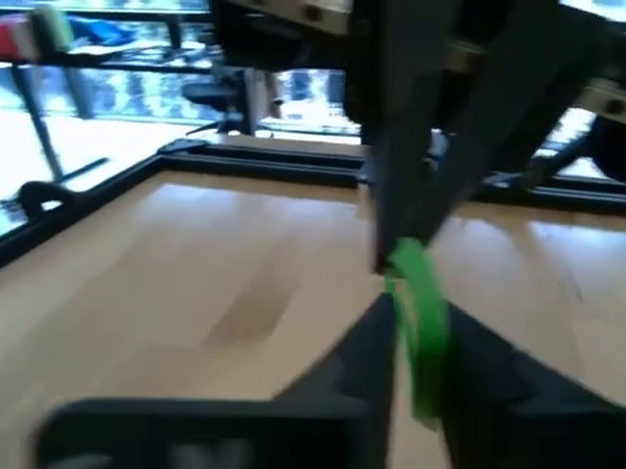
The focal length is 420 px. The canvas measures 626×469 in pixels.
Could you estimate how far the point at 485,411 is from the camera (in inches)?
2.38

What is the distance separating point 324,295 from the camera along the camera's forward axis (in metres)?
0.375

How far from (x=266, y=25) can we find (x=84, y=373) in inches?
10.85

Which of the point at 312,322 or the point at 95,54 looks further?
the point at 95,54

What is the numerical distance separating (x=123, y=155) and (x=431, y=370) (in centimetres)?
344.5

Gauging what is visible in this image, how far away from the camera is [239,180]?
1.983 ft

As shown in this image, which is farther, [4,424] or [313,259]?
[313,259]

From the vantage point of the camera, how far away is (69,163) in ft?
9.906

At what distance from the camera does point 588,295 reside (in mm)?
354

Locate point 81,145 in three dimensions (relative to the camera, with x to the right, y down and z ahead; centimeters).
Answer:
(-174.2, -67.7, 338.8)

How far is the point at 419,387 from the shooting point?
0.283 ft

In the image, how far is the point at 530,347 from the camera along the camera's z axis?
0.307m

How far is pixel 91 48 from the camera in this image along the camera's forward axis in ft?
6.715

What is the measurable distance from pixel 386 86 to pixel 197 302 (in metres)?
0.306

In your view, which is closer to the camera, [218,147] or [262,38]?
[262,38]

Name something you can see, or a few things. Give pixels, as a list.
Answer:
- band (419, 313)

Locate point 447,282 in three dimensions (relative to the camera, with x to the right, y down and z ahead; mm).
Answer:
(126, 44, 382)

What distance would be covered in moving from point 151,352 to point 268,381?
95 millimetres
